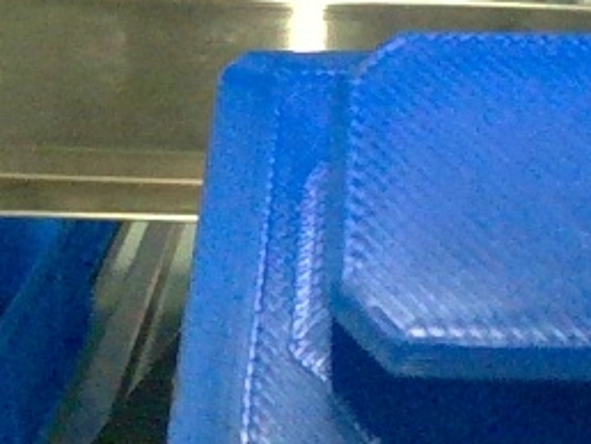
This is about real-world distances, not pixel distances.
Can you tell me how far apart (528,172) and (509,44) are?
0.036 ft

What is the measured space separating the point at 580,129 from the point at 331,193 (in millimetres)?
18

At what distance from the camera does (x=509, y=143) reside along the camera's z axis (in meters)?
0.063

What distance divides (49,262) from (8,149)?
1.859ft

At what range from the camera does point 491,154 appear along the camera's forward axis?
0.063 metres

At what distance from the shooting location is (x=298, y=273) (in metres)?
0.064

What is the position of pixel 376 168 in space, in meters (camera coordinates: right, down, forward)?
(0.006, -0.004, 0.063)

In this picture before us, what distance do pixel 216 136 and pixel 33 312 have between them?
2.808 feet

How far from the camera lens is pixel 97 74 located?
36.4cm

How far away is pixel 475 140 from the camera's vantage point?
64 mm

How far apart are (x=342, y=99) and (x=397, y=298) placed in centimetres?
1.6

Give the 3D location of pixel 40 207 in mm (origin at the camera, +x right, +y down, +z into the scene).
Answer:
(-105, -7, 397)

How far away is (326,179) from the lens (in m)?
0.064

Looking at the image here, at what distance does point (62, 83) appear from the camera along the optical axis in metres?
0.367

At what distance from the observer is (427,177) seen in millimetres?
63

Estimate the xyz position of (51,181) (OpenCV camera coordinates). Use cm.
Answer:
(-9.9, -1.7, 39.0)

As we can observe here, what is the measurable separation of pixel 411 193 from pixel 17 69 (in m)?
0.330

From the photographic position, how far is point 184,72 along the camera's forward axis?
1.183 ft
